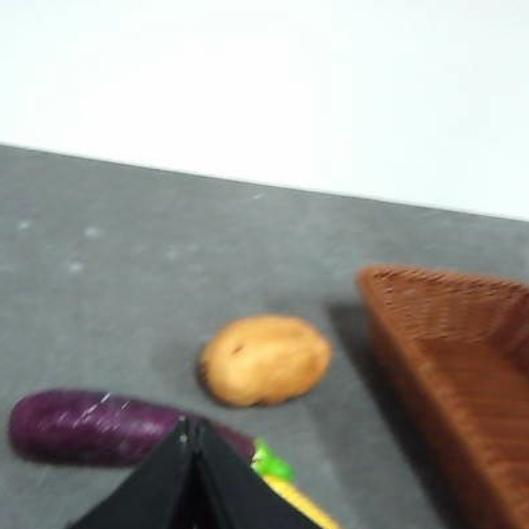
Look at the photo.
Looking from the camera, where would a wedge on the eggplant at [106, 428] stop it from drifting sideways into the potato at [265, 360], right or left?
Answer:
right
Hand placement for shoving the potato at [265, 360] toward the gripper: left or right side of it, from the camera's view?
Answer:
right
